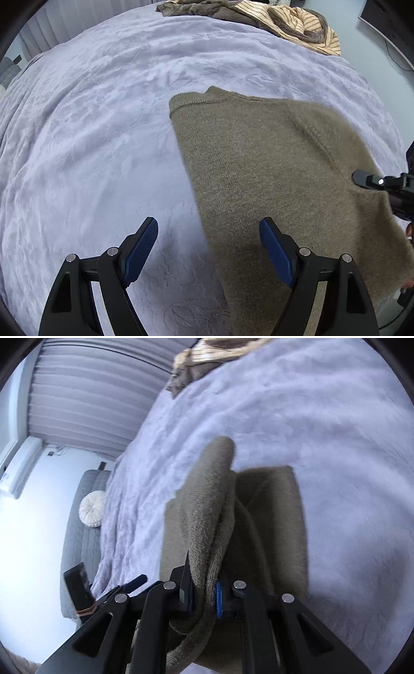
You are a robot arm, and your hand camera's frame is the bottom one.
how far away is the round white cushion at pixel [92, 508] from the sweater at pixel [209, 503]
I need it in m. Close to 1.538 m.
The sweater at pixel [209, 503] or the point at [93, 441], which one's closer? Pretty sure it's the sweater at pixel [209, 503].
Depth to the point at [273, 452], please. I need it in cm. Somewhere near 16.8 cm.
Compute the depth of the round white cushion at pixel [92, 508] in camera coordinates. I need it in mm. Its depth is about 1235 mm.
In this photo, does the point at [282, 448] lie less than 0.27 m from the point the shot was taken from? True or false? True.
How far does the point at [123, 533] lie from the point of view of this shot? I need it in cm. Around 77.1 cm.
